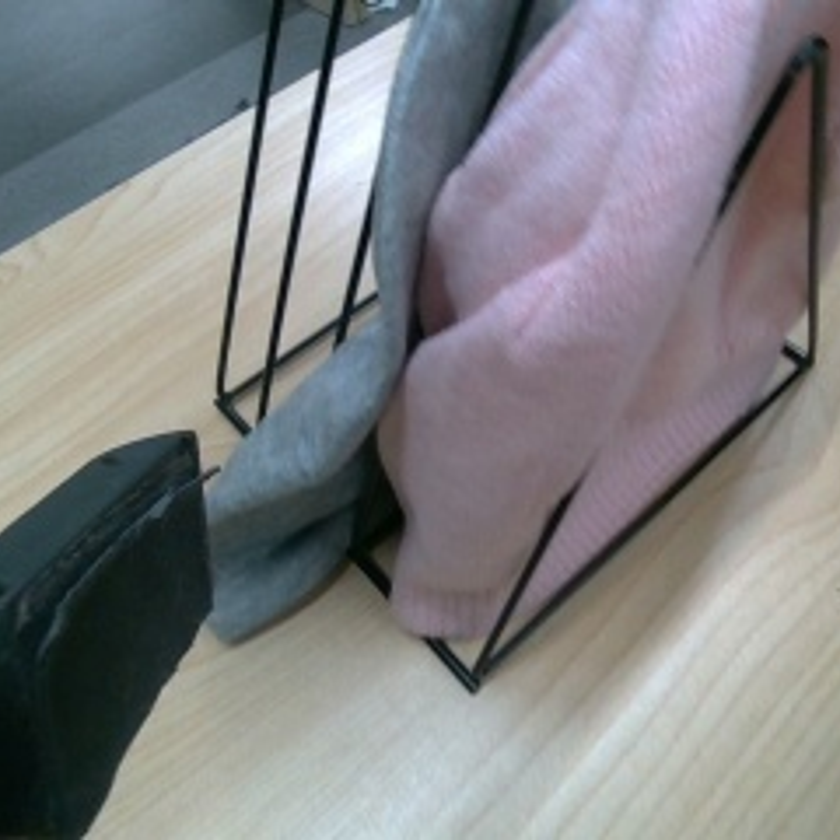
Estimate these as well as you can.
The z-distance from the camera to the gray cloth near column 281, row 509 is twenty-three centimetres.
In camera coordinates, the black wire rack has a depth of thirty-two centimetres.
